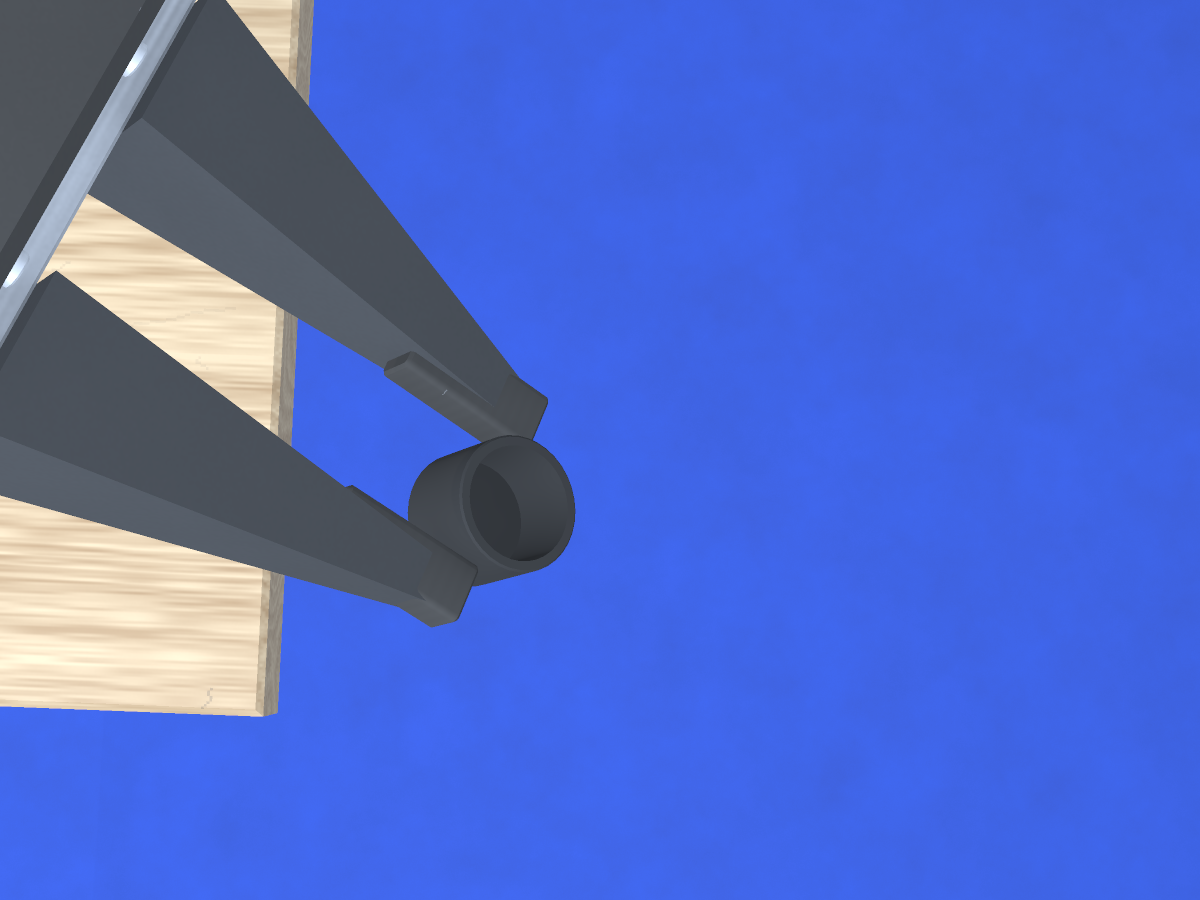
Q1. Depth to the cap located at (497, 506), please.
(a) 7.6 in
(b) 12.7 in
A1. b

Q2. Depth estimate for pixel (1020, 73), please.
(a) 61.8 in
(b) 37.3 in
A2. a

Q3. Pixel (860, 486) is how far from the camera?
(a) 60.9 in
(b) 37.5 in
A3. a

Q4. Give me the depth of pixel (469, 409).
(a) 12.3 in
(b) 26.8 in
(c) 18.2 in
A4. a

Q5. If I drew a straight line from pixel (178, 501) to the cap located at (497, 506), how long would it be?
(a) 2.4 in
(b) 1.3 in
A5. a

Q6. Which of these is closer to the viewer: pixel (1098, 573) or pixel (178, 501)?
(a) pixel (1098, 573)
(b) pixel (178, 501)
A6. b

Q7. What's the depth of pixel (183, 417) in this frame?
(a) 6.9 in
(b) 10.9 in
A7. b

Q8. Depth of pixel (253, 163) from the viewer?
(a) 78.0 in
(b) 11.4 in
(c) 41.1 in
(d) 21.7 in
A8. b

